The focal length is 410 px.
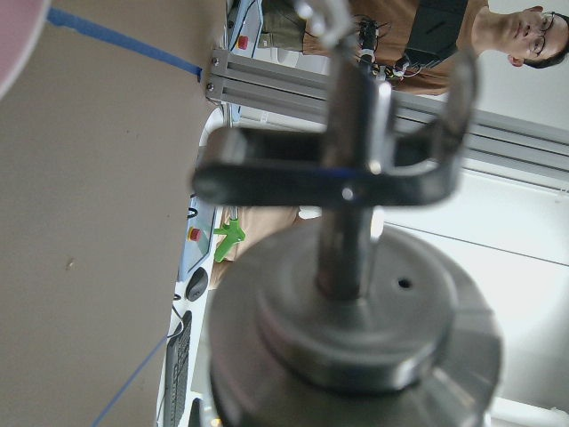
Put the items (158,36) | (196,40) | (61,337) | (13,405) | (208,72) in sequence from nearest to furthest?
(13,405)
(61,337)
(158,36)
(196,40)
(208,72)

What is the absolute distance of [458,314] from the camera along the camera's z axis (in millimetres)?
133

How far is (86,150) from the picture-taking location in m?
0.32

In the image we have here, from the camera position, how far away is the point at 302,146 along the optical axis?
127 millimetres

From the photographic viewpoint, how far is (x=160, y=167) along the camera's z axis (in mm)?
469

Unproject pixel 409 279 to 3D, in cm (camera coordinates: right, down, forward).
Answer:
(4.1, 2.2, 13.6)

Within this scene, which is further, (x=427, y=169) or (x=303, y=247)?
(x=303, y=247)

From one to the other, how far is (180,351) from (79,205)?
896 mm

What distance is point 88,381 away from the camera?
416 millimetres

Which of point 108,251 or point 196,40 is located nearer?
point 108,251

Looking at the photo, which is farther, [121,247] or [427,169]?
[121,247]

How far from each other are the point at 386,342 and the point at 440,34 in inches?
46.16

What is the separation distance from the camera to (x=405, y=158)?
0.12 m

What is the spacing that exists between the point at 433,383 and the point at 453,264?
4.4cm

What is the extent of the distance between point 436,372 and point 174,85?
41.5 cm

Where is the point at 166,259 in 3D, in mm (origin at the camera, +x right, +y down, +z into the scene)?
(-165, 65, 570)

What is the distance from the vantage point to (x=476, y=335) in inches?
5.01

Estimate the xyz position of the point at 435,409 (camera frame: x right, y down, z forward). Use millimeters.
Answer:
(41, 54, 112)

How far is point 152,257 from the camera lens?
513mm

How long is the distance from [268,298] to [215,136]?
54 mm

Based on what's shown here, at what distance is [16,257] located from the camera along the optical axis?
0.27m

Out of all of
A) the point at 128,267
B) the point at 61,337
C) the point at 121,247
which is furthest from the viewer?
the point at 128,267

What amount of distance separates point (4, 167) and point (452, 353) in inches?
9.92
